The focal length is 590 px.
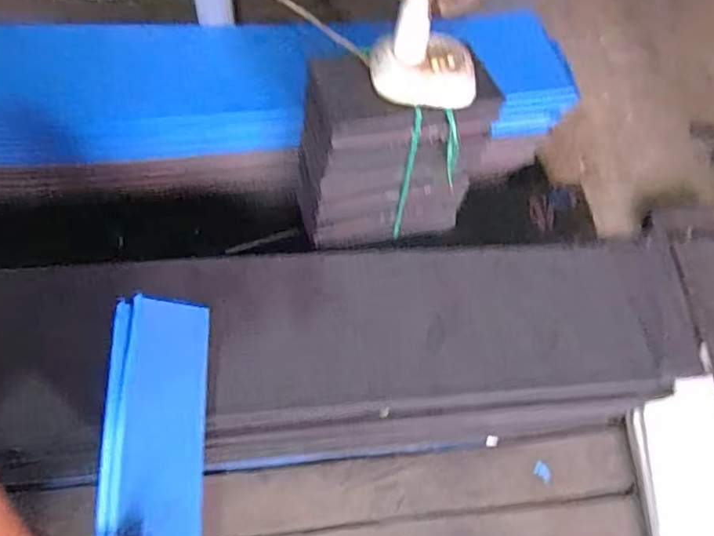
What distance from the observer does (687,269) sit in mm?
1402

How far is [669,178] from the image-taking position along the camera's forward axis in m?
1.574

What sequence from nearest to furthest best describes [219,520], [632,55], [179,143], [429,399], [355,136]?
[355,136] < [429,399] < [219,520] < [179,143] < [632,55]

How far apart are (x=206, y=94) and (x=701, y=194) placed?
127.7 centimetres

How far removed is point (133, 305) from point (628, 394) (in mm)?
884

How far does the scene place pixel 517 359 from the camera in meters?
1.014

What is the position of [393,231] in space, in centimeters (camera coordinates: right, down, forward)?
(7.0, -6.7, 110.4)

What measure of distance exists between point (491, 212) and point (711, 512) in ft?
2.502

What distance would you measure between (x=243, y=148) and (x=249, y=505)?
0.711 meters

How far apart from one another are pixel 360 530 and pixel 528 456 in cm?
36.5

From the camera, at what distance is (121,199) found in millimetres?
1285

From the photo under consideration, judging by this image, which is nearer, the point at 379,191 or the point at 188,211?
the point at 379,191

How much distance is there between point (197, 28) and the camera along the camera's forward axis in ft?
3.974

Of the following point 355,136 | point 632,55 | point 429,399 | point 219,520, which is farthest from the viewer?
point 632,55

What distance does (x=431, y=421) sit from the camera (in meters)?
1.088

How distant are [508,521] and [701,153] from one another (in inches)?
45.78

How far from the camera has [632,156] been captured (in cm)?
160.1

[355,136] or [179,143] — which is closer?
[355,136]

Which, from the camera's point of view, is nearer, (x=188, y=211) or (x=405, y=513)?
(x=405, y=513)

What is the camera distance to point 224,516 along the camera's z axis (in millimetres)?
1117

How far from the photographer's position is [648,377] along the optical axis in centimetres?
103.2

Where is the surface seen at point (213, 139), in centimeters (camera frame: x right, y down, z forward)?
(-29.6, -26.6, 122.9)

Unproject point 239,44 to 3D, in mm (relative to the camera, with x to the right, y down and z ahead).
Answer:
(-234, -448, 1190)
